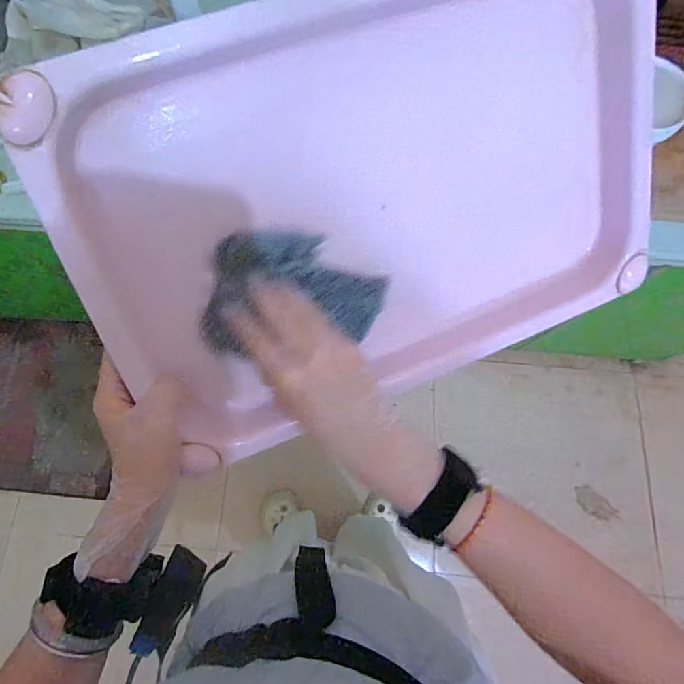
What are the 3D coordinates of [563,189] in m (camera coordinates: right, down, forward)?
(0.194, -0.137, 0.417)

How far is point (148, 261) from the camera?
30.9 cm

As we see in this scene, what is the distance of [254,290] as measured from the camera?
1.041 ft

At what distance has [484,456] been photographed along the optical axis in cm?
143.8

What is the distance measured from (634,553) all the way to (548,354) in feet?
1.87

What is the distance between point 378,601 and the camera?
0.42 meters

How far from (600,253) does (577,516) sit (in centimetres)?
116.6

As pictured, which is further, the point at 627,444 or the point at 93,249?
the point at 627,444

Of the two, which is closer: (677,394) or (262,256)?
(262,256)

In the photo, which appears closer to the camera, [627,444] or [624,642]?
[624,642]

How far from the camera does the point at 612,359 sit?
4.822ft

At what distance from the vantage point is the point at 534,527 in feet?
1.05

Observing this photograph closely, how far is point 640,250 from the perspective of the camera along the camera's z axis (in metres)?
0.42

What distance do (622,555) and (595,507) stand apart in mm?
123

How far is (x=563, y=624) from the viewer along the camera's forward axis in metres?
0.29

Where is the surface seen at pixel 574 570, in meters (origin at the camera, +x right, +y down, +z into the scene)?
(0.145, 0.144, 0.310)

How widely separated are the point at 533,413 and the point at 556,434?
0.08 meters

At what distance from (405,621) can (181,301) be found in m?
0.34

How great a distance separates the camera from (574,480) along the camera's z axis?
1.39 m

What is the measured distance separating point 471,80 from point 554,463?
1.31m

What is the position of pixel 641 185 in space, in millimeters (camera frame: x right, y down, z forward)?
(247, -132, 397)

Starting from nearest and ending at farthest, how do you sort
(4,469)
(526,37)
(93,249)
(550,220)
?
(93,249), (526,37), (550,220), (4,469)

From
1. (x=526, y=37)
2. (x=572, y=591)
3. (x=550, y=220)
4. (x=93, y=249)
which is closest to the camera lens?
(x=93, y=249)
